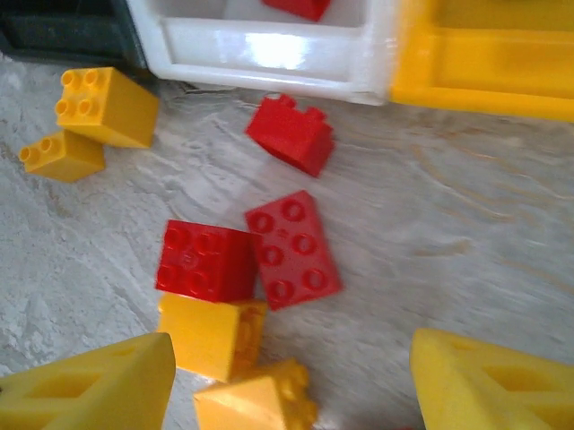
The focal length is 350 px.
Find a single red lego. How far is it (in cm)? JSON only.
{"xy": [290, 133], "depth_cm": 15.1}
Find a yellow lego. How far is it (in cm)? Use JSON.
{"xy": [211, 336], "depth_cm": 14.8}
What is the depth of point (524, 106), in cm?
12.3
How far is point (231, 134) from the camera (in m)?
0.196
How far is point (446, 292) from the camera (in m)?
0.152
